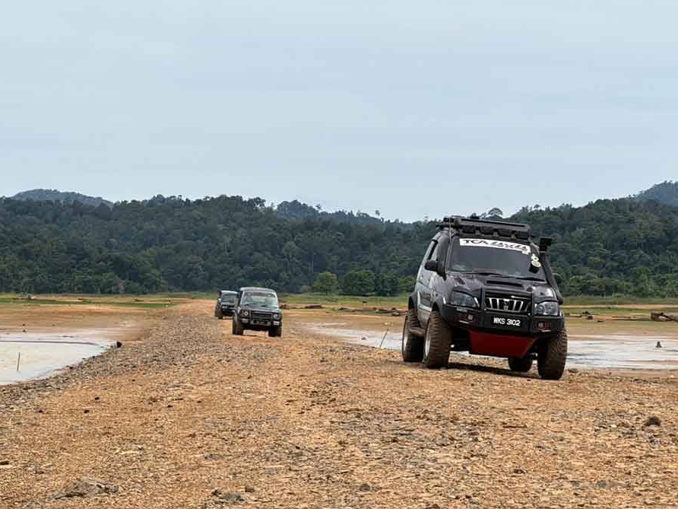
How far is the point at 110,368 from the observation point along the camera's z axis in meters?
24.3

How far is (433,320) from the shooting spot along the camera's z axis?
17980mm

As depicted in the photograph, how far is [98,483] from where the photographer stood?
894 centimetres

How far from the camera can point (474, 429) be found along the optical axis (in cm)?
1085

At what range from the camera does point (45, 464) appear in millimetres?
10370

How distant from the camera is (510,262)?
19.0 m

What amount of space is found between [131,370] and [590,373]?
10223mm

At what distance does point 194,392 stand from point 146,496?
7.70 metres

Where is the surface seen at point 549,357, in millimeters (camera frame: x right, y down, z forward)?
(3582, 1762, 17750)

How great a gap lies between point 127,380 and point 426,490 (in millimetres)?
12388

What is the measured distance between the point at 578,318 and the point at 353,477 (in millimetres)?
72510

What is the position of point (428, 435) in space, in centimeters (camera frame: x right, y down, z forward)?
(91, 183, 1058)

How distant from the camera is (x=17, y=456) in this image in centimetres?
1097

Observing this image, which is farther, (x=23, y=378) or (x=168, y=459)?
(x=23, y=378)

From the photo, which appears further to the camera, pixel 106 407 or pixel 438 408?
pixel 106 407

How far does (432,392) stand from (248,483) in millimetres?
5677

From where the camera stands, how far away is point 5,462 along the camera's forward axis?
10611 mm

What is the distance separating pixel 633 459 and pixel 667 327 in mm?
55700

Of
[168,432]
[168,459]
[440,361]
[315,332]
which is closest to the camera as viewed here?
[168,459]

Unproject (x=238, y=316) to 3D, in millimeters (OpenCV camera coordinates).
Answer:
(-3890, 2379, 40402)

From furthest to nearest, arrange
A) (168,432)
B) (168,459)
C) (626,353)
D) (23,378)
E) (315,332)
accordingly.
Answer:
(315,332), (626,353), (23,378), (168,432), (168,459)

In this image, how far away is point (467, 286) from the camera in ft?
58.3

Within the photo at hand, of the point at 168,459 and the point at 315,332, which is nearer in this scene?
the point at 168,459
